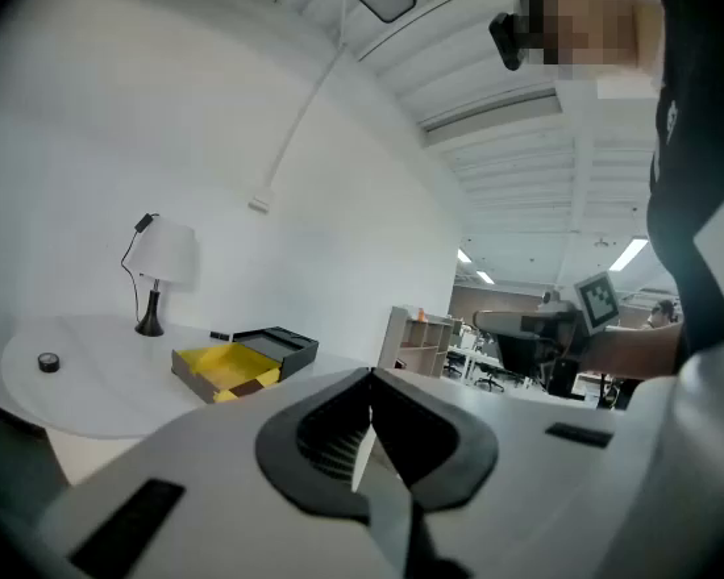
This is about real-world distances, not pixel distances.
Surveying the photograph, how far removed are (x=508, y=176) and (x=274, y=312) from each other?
252.8 centimetres

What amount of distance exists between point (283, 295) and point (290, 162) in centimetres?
63.6

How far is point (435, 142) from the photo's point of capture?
139.8cm

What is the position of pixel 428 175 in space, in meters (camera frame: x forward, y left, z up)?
(1.564, -0.599, 1.025)

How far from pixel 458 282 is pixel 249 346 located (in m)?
5.445

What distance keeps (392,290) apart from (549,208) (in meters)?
2.435

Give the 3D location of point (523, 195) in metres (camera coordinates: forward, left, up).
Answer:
(1.824, -1.954, 1.109)

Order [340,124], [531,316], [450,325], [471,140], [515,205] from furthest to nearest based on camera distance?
[515,205], [450,325], [471,140], [340,124], [531,316]

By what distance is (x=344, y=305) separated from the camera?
1.146 metres

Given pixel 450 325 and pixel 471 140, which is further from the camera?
pixel 450 325

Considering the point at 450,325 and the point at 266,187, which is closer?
the point at 266,187

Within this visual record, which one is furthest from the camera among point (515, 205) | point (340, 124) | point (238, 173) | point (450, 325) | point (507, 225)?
point (507, 225)

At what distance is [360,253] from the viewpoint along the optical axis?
1.169m

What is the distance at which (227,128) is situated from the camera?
0.590 metres

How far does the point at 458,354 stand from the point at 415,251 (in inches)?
133.06

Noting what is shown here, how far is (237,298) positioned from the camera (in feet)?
2.518

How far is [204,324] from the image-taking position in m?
0.689

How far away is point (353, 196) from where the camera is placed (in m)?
1.078

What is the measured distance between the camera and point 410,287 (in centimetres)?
155.0

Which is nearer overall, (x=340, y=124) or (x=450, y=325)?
(x=340, y=124)

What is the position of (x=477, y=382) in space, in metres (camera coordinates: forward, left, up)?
(3.842, -2.510, -2.102)

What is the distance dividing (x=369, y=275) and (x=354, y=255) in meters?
0.170

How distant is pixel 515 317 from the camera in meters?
0.204
